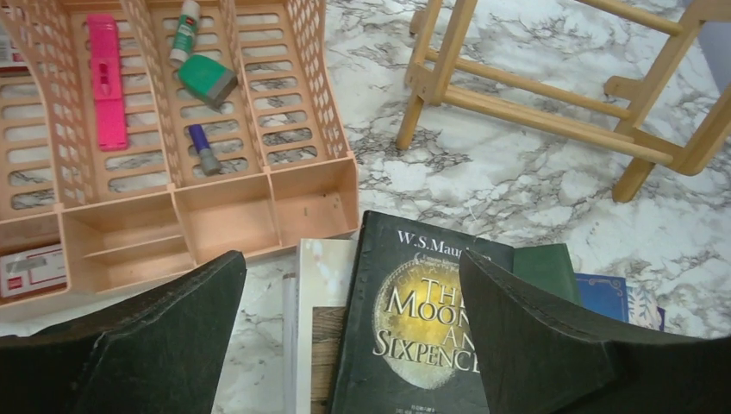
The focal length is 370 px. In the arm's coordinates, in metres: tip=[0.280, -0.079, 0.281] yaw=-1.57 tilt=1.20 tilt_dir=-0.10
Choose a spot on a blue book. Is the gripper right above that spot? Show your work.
Blue book: pixel (602, 289)
Spot straight below the gripper: (303, 299)
Error right in the image ~ 0.330 m
Error up in the image ~ 0.016 m
Image right, in the arm's axes = (cos(yaw), sin(yaw)) = (cos(-1.57), sin(-1.57)) = (0.001, -1.000)
Image up, in the arm's axes = (-sin(yaw), cos(yaw)) = (1.000, 0.001)
Move = error right * image right + error up * image up = 0.330 * (0.001, -1.000) + 0.016 * (1.000, 0.001) = (0.016, -0.330) m
New position = tip + move = (0.280, -0.079) + (0.016, -0.330) = (0.296, -0.409) m
Distance to move = sqrt(0.016**2 + (-0.330)**2) = 0.330 m
Lined up (within 0.02 m)? 0.330 >= 0.02, so no
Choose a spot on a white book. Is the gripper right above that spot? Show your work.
White book: pixel (315, 289)
Spot straight below the gripper: (303, 299)
Error right in the image ~ 0.010 m
Error up in the image ~ 0.008 m
Image right, in the arm's axes = (cos(yaw), sin(yaw)) = (cos(-1.57), sin(-1.57)) = (0.001, -1.000)
Image up, in the arm's axes = (-sin(yaw), cos(yaw)) = (1.000, 0.001)
Move = error right * image right + error up * image up = 0.010 * (0.001, -1.000) + 0.008 * (1.000, 0.001) = (0.008, -0.010) m
New position = tip + move = (0.280, -0.079) + (0.008, -0.010) = (0.288, -0.089) m
Distance to move = sqrt(0.008**2 + (-0.010)**2) = 0.013 m
Lined up (within 0.02 m)? 0.013 < 0.02, so yes
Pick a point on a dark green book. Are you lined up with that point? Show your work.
Dark green book: pixel (407, 370)
Spot straight below the gripper: (303, 299)
Error right in the image ~ 0.086 m
Error up in the image ~ -0.058 m
Image right, in the arm's axes = (cos(yaw), sin(yaw)) = (cos(-1.57), sin(-1.57)) = (0.001, -1.000)
Image up, in the arm's axes = (-sin(yaw), cos(yaw)) = (1.000, 0.001)
Move = error right * image right + error up * image up = 0.086 * (0.001, -1.000) + (-0.058) * (1.000, 0.001) = (-0.058, -0.086) m
New position = tip + move = (0.280, -0.079) + (-0.058, -0.086) = (0.222, -0.165) m
Distance to move = sqrt((-0.058)**2 + (-0.086)**2) = 0.104 m
Lined up (within 0.02 m)? 0.104 >= 0.02, so no
